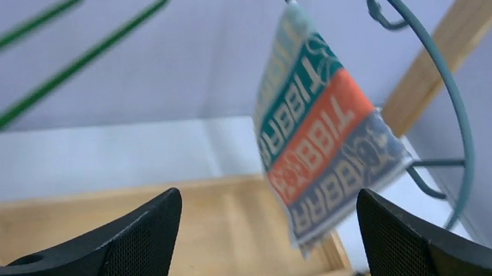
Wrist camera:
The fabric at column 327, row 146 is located 26 cm from the end effector's fingertips.
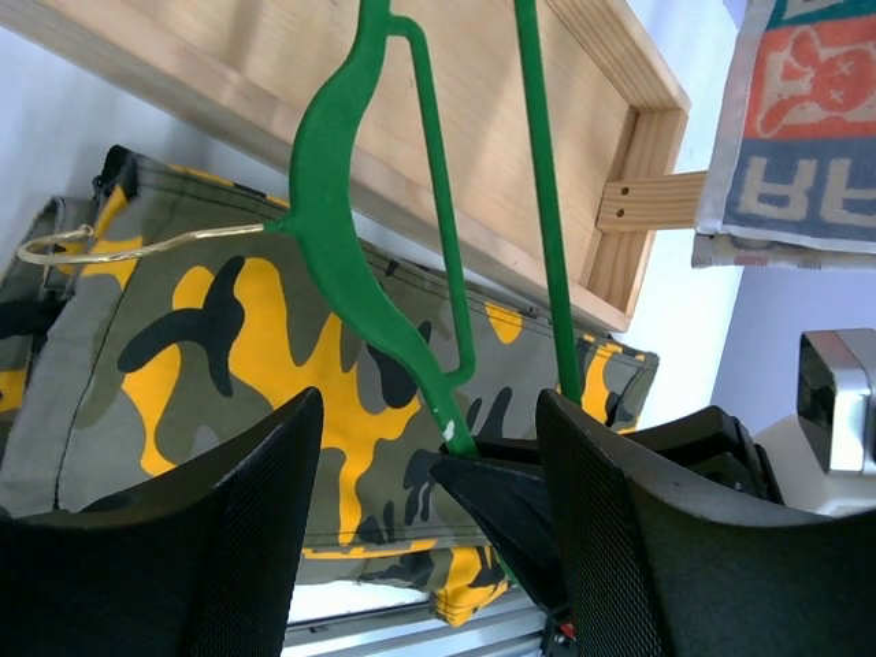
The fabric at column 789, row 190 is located 27 cm from the end effector's fingertips.
